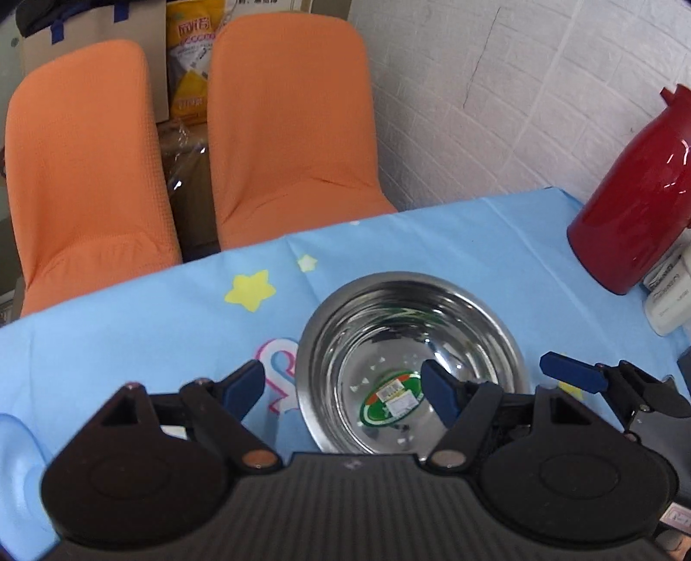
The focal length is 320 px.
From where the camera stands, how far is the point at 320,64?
542 mm

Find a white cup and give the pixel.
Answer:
(667, 298)

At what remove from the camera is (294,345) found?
0.690 feet

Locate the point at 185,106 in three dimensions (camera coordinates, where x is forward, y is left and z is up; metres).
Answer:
(0.692, 0.473, 0.495)

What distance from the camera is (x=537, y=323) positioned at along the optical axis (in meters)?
0.265

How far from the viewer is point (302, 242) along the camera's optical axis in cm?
26.7

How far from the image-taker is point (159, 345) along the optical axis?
18.7cm

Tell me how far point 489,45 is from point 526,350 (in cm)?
58.7

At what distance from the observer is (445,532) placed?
0.129 ft

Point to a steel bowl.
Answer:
[410, 341]

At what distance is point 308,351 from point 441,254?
17.7 centimetres

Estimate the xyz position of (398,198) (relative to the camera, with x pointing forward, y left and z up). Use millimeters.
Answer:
(893, -120, 251)

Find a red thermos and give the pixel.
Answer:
(639, 190)

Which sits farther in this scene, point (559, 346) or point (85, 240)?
point (85, 240)

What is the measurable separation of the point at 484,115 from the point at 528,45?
0.187 meters

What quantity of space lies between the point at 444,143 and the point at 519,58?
28.3 centimetres

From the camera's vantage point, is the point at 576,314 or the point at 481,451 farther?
the point at 576,314

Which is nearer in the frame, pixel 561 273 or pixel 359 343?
pixel 359 343

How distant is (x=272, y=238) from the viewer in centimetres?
60.1

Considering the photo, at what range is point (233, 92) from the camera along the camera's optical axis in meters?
0.487
